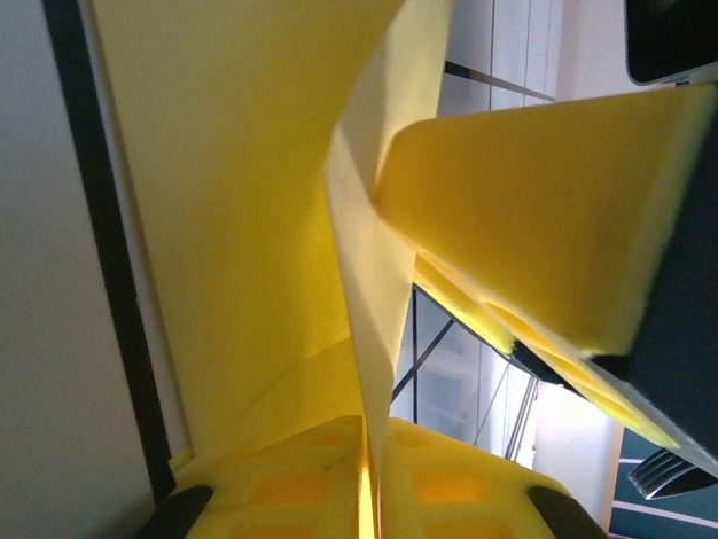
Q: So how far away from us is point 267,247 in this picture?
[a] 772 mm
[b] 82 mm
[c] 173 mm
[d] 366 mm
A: b
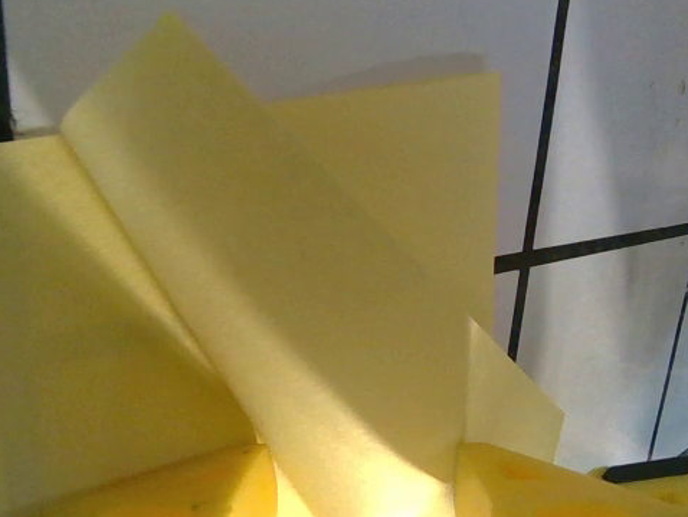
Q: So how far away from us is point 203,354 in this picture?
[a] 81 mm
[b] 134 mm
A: a
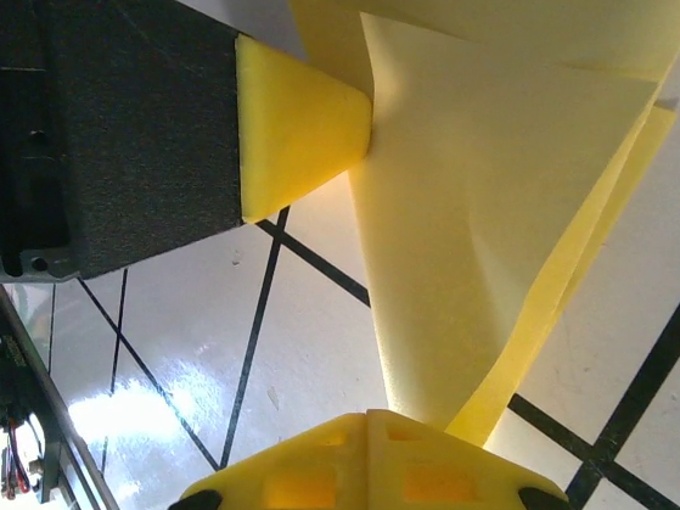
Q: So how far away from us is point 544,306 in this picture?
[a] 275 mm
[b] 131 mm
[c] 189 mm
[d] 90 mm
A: d
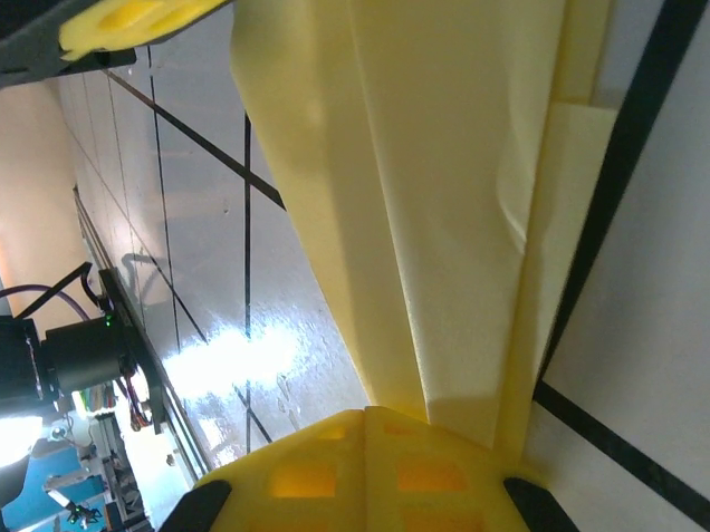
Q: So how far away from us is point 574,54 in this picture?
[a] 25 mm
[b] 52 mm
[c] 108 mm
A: b
